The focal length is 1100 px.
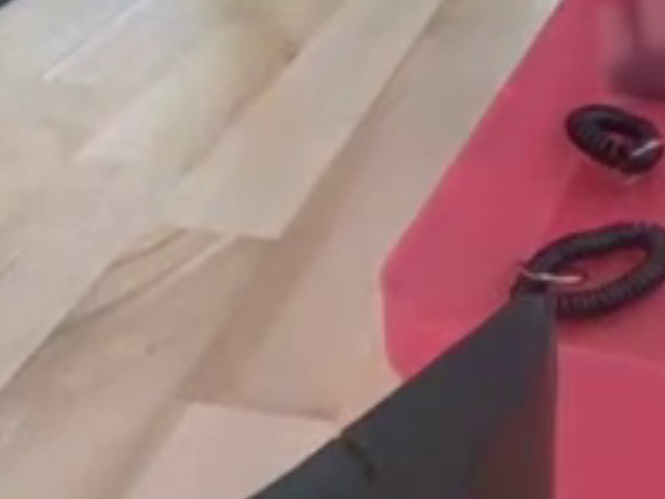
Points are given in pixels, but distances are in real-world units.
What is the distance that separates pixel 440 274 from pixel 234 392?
7.8 centimetres

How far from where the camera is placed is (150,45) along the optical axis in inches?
20.68

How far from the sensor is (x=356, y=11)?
54.7cm

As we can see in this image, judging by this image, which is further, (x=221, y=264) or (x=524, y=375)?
(x=221, y=264)

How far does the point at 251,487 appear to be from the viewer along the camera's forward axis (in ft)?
1.002

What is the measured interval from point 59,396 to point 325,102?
181 millimetres

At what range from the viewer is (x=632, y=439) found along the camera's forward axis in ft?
0.763

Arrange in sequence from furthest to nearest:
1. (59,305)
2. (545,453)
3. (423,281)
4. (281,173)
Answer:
(281,173) > (59,305) > (423,281) > (545,453)

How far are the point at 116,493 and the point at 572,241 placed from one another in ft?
0.501

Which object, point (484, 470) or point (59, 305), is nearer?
point (484, 470)

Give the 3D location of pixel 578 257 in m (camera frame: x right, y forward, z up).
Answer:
(0.081, 0.357, -0.003)

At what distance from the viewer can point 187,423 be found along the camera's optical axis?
327 mm

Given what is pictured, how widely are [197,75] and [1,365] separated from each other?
7.25 inches

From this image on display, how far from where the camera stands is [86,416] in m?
0.333

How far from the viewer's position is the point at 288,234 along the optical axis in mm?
396

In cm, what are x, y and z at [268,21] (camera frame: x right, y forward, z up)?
(-2.9, 54.3, 11.0)

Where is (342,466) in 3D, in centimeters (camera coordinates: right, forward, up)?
(0.1, 7.4, -1.4)

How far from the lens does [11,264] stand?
15.46 inches

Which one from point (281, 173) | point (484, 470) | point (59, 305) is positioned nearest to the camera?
point (484, 470)

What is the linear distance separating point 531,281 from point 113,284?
13.4cm

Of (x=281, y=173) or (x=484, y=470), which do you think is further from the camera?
(x=281, y=173)

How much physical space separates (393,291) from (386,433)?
0.177m

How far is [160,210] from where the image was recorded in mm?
413
